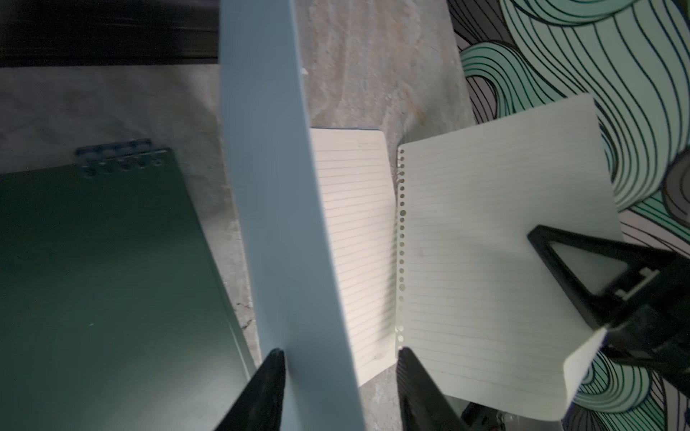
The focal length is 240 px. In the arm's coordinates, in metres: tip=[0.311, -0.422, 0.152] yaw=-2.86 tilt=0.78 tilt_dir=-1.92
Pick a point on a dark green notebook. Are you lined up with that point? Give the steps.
Dark green notebook: at (125, 352)
Where the gripper would land if lowered vertically: (261, 301)
Error right in the picture ≈ -0.090 m
Error up in the picture ≈ -0.025 m
Picture right, in the arm's axes = (cos(yaw), sin(yaw)) = (cos(-2.86), sin(-2.86)) = (-0.961, -0.278)
Picture up, in the arm's axes = (-sin(yaw), cos(yaw)) = (0.278, -0.961)
Move = error right × picture right + error up × picture up = -0.090 × (-0.961, -0.278) + (-0.025) × (0.278, -0.961) = (0.080, 0.049) m
New position = tip + move = (0.311, -0.422) + (0.080, 0.049) = (0.391, -0.373) m
Length of the move = √(0.080² + 0.049²) = 0.094 m
Lined up (within 0.02 m)? 0.094 ≥ 0.02, so no
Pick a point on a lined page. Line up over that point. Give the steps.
Lined page: at (501, 340)
Where the gripper would land if lowered vertically: (261, 301)
Error right in the picture ≈ 0.195 m
Error up in the picture ≈ -0.037 m
Picture right, in the arm's axes = (cos(yaw), sin(yaw)) = (cos(-2.86), sin(-2.86)) = (-0.961, -0.278)
Picture up, in the arm's axes = (-sin(yaw), cos(yaw)) = (0.278, -0.961)
Move = error right × picture right + error up × picture up = 0.195 × (-0.961, -0.278) + (-0.037) × (0.278, -0.961) = (-0.198, -0.019) m
New position = tip + move = (0.311, -0.422) + (-0.198, -0.019) = (0.113, -0.441) m
Length of the move = √((-0.198)² + (-0.019)²) = 0.199 m
Already lined up (within 0.02 m)? 0.199 ≥ 0.02, so no
